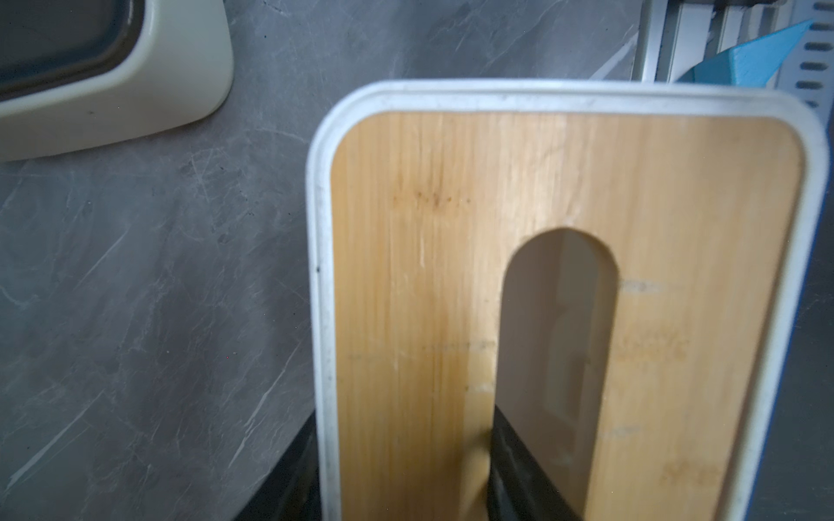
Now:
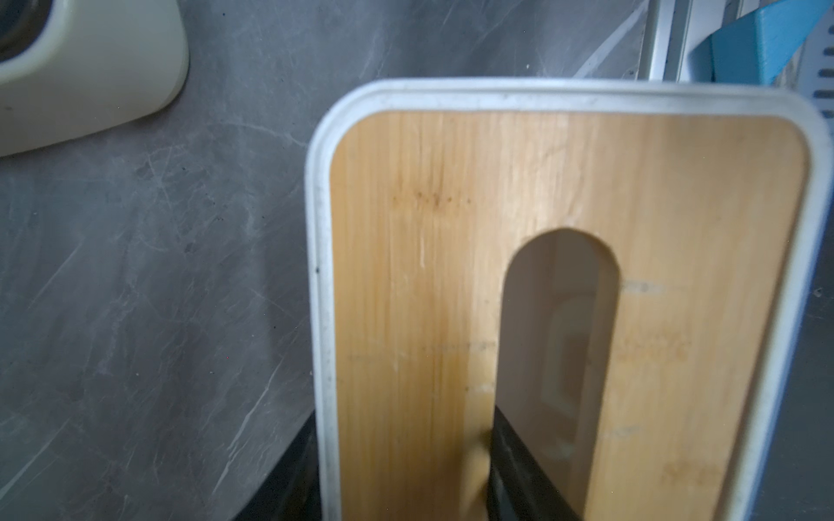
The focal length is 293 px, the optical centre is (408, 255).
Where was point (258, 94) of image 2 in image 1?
[291, 106]
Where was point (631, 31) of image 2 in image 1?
[622, 62]
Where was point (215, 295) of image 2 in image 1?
[242, 282]
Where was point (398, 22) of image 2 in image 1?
[416, 47]
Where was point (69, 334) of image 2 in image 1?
[110, 312]
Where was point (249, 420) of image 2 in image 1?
[265, 399]
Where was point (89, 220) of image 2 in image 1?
[135, 211]
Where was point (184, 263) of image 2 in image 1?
[216, 252]
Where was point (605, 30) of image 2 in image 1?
[599, 59]
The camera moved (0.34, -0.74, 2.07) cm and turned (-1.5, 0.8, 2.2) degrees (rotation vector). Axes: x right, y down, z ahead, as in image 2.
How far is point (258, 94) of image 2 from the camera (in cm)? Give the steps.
In image 1: (291, 106)
Lens distortion: small, but non-square pixels can throw off triangulation
Depth by eye ~ 17.4 cm
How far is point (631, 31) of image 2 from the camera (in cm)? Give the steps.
In image 1: (622, 62)
Lens distortion: small, but non-square pixels can throw off triangulation
Depth by eye ~ 17.1 cm
